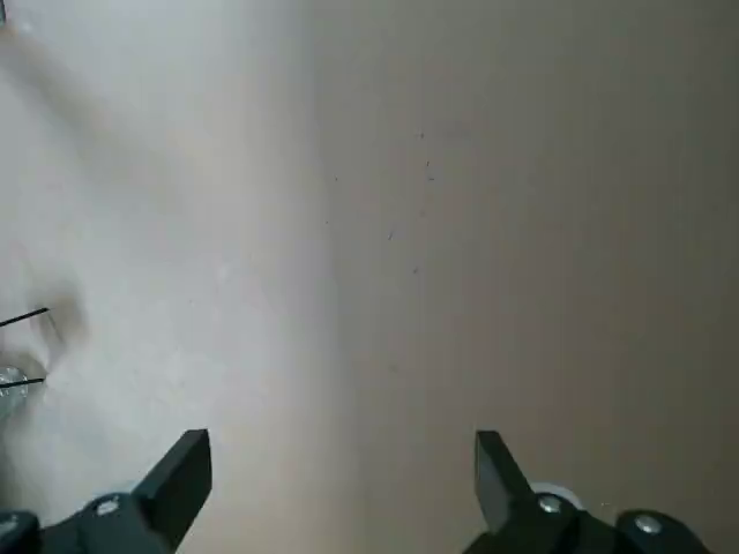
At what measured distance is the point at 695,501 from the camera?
22.84 inches

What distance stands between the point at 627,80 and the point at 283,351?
547mm

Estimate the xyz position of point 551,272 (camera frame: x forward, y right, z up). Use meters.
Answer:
(0.563, 0.227, 0.008)

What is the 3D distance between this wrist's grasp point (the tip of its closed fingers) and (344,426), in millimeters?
487

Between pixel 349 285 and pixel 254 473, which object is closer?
pixel 349 285

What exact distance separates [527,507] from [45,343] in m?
0.755

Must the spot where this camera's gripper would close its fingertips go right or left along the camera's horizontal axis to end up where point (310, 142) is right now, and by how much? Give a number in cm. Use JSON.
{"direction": "left", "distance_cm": 7.0}

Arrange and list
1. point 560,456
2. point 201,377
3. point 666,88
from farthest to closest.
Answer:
point 201,377 > point 560,456 > point 666,88

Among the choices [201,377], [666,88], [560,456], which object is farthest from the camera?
[201,377]

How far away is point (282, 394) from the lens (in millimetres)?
622

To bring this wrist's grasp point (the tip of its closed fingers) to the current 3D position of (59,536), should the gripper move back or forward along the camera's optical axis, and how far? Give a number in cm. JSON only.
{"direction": "back", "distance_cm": 6.1}

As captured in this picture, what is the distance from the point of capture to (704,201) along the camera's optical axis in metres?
0.533

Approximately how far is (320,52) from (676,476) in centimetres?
71.1

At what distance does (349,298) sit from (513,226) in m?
0.229

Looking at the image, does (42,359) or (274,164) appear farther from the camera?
(42,359)

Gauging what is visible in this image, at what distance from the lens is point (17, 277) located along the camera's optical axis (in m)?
0.641

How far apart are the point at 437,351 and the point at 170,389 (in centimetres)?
38.4

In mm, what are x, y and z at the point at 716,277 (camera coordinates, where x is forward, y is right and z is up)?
(543, 423, 2)

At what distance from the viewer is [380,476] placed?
0.622m

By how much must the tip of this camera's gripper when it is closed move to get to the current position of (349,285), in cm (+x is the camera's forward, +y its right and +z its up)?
(43.6, -2.0, 4.6)

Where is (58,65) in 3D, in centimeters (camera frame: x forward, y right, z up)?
(59.4, -41.9, 28.7)

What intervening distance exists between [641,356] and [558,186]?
0.241 metres

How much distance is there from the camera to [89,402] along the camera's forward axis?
2.149 ft

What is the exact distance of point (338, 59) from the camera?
0.554 meters

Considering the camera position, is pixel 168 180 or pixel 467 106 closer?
pixel 467 106

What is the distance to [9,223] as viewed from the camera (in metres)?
0.631

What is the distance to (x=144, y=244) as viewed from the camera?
24.19 inches
